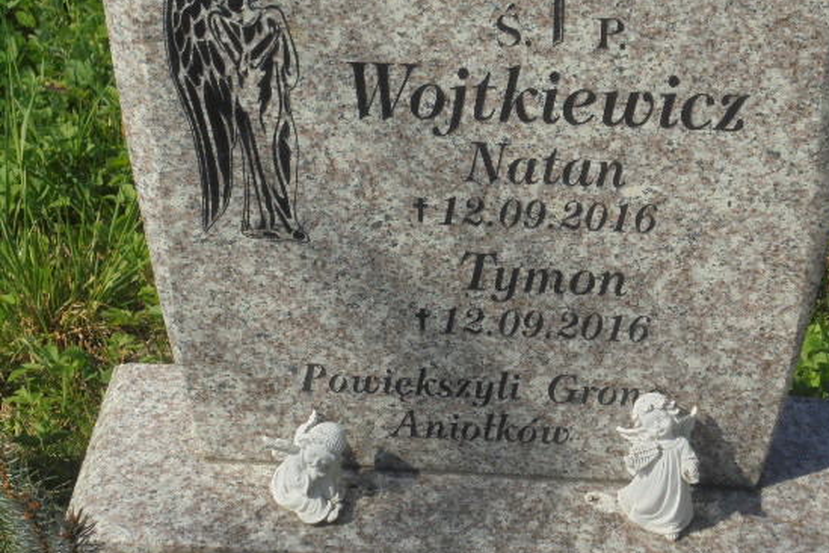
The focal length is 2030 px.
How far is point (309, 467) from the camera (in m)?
1.430
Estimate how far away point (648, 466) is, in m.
1.407
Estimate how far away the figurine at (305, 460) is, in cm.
145.6
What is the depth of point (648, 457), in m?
1.407
